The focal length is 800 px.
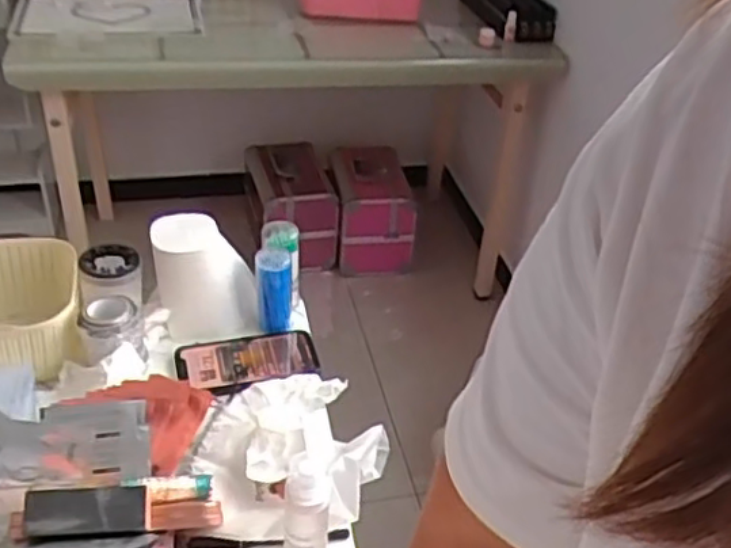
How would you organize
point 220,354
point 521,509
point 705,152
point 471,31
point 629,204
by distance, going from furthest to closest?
1. point 471,31
2. point 220,354
3. point 521,509
4. point 629,204
5. point 705,152

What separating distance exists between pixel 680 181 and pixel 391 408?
1.729 metres

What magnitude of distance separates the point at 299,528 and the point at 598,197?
0.457m

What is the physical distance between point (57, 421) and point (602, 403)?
0.598 metres

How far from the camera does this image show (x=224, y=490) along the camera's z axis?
2.453ft

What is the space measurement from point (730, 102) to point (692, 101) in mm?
15

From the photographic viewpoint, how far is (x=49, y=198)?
2350 millimetres

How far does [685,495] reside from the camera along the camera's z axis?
208mm

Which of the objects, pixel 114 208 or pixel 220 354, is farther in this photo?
pixel 114 208

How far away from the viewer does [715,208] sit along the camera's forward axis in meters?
0.219

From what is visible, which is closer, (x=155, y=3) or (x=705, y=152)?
(x=705, y=152)

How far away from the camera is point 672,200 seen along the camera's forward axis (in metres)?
0.233

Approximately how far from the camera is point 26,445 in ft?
2.359

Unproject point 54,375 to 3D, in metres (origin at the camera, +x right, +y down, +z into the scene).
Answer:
(-0.320, 0.104, 0.845)

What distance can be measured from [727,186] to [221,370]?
72.2 centimetres

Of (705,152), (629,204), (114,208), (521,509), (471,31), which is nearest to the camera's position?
(705,152)

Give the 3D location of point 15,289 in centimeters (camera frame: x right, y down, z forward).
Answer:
(-39.9, 1.8, 93.8)

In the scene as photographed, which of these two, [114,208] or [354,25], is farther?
[114,208]

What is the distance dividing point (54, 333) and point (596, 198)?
68.0 cm

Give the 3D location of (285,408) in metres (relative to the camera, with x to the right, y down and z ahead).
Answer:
(-0.081, 0.137, 0.819)

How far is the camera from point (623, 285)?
24.5 cm

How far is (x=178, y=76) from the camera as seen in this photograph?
157.3 centimetres

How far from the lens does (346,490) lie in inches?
26.48
